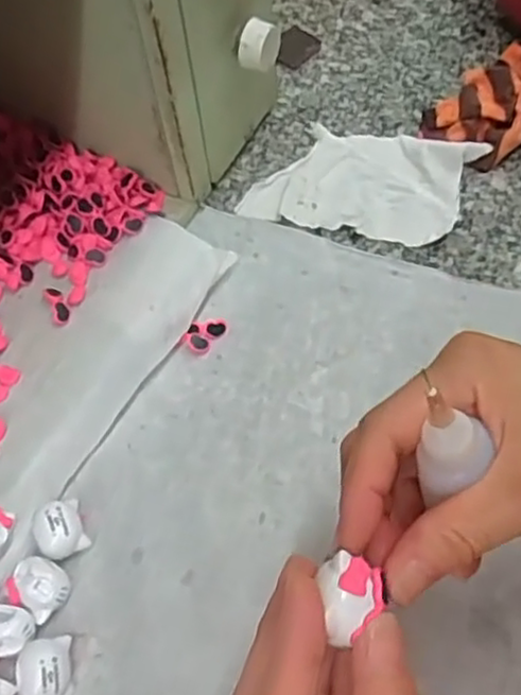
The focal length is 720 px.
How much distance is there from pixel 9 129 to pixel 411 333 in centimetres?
26.4

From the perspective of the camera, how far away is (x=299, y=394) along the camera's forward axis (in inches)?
14.46

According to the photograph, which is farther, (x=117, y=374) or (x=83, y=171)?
(x=83, y=171)

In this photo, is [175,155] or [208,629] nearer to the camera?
[208,629]

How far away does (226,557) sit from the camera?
323 mm

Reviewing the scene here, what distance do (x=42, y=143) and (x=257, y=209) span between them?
13.1 cm

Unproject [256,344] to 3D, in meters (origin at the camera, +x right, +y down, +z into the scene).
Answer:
(-0.002, -0.002, 0.382)

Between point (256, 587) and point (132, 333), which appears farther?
point (132, 333)

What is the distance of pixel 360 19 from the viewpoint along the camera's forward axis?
516mm

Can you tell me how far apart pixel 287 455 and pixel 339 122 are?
232 millimetres

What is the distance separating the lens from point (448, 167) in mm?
431

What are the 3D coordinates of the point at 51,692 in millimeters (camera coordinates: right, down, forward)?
(-84, 138, 287)

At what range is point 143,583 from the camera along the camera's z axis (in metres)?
0.32

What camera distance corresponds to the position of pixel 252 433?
0.36 m

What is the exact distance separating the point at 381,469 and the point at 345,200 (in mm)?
235

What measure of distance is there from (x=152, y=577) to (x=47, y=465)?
7.7 cm

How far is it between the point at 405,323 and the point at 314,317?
4.9 centimetres

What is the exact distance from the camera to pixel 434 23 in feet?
1.67

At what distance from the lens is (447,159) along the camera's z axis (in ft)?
1.42

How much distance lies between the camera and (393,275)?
400mm

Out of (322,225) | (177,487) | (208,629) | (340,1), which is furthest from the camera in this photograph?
(340,1)

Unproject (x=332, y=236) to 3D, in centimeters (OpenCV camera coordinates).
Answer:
(4.2, -6.5, 41.8)

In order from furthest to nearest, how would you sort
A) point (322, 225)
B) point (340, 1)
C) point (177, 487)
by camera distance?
point (340, 1), point (322, 225), point (177, 487)
